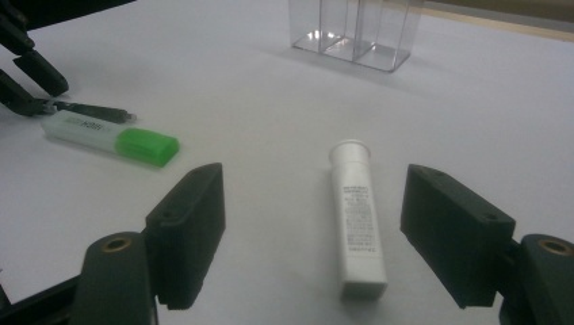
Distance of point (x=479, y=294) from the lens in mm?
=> 73 millimeters
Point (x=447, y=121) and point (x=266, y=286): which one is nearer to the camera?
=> point (x=266, y=286)
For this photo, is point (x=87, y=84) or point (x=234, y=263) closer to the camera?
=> point (x=234, y=263)
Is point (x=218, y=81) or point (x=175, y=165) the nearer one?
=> point (x=175, y=165)
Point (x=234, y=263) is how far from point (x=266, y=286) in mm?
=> 22 millimeters
